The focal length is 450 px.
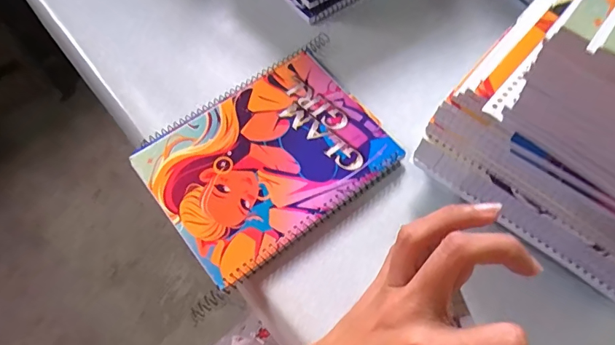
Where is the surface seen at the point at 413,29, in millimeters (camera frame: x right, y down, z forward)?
(116, -157, 490)

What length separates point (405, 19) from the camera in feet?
1.62

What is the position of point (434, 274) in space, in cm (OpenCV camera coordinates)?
(5.9, 4.8, 20.9)

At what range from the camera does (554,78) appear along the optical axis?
0.781 ft

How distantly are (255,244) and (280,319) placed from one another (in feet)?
0.20

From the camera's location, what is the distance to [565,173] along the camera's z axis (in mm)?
278

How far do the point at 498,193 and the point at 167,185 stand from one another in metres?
0.27

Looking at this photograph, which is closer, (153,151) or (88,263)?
(153,151)

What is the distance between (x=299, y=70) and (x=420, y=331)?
0.30 meters

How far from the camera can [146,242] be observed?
1.16 m

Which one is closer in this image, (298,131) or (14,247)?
(298,131)

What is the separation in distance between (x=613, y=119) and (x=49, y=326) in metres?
1.26

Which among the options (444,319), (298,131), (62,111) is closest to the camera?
(444,319)

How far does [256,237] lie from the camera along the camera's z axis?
0.37 m

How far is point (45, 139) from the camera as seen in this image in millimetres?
1313

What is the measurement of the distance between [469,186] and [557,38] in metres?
0.16

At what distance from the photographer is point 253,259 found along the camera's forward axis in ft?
1.18

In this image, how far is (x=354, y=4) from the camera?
1.618 feet

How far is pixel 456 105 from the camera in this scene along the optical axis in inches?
13.02

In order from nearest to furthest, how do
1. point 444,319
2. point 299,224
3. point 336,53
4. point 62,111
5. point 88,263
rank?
point 444,319, point 299,224, point 336,53, point 88,263, point 62,111

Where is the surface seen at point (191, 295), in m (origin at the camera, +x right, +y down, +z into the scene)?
(-0.291, 0.309, 1.129)

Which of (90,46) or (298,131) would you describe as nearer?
(298,131)

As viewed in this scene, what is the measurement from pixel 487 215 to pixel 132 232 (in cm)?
109.6
